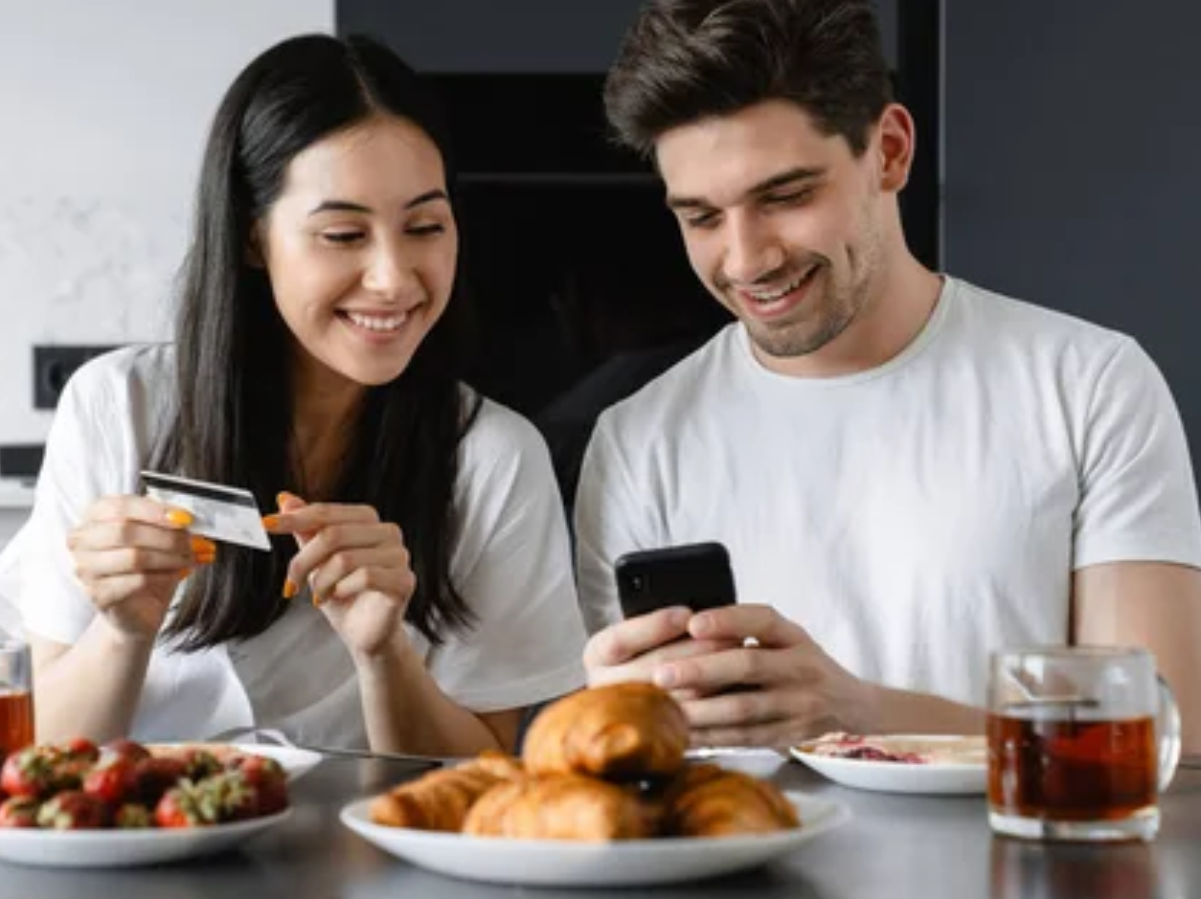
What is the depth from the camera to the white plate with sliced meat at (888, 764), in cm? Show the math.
Edge pixels: (790, 757), (987, 757)
Physical size parallel to the image plane ~ 13.0 cm
Size in the image = 987 - 790 = 197 px
Focal length ~ 2120 px
Distance from the camera = focal length * physical size / size in the image = 2120 * 13.0 / 197 = 139.9 cm
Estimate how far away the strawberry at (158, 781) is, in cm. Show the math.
Edge pixels: (170, 757), (139, 802)
Physical size parallel to the image plane ~ 3.0 cm
Size in the image = sqrt((170 - 139)**2 + (802 - 757)**2) = 55 px
Distance from the camera = focal length * physical size / size in the image = 2120 * 3.0 / 55 = 115.6 cm
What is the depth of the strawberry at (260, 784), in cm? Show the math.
Edge pixels: (260, 754), (260, 815)
Physical size parallel to the image plane ~ 3.4 cm
Size in the image = 815 - 754 = 61 px
Distance from the camera = focal length * physical size / size in the image = 2120 * 3.4 / 61 = 118.2 cm
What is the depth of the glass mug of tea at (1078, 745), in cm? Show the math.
Edge pixels: (1078, 647), (1078, 842)
Physical size parallel to the image plane ~ 11.0 cm
Size in the image = 842 - 647 = 195 px
Distance from the camera = focal length * physical size / size in the image = 2120 * 11.0 / 195 = 119.6 cm
